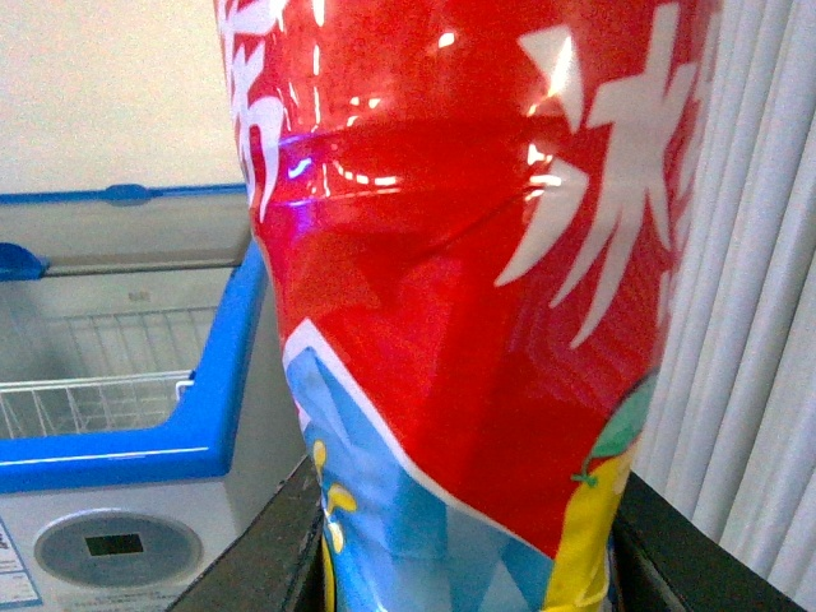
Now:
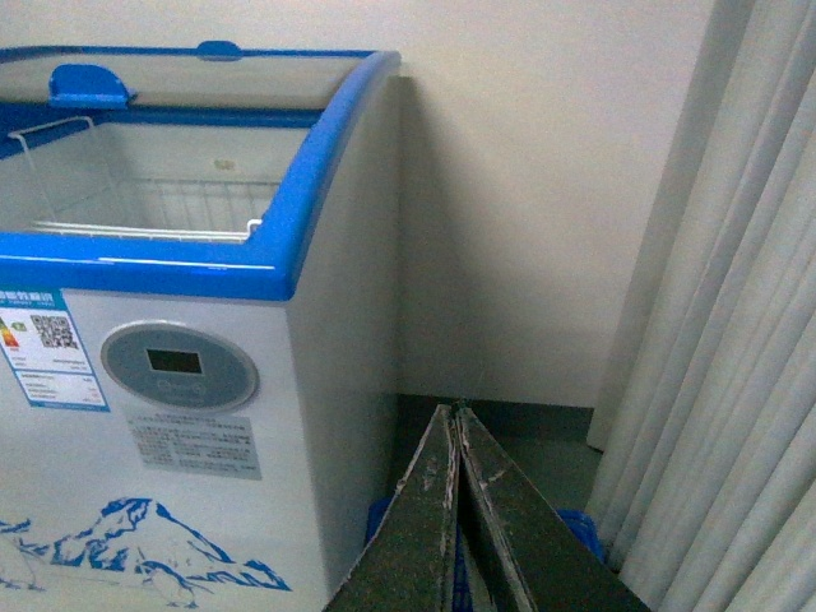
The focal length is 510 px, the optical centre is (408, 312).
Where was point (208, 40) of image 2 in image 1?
[115, 182]
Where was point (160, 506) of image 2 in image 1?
out of view
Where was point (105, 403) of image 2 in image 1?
[37, 596]
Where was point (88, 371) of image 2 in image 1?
[19, 568]
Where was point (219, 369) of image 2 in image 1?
[161, 544]
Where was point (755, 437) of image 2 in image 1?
hidden
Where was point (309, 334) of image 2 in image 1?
[246, 493]
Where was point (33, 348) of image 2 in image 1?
out of view
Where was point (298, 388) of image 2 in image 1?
hidden
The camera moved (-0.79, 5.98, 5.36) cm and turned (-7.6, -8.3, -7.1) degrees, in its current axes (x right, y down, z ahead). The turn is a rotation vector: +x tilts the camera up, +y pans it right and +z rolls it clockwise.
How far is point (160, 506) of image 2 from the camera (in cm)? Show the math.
Same point in image 1: out of view, so can't triangulate
Depth ≈ 47.1 cm
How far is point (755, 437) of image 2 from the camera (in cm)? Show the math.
Same point in image 1: hidden, so can't triangulate
Depth ≈ 53.4 cm
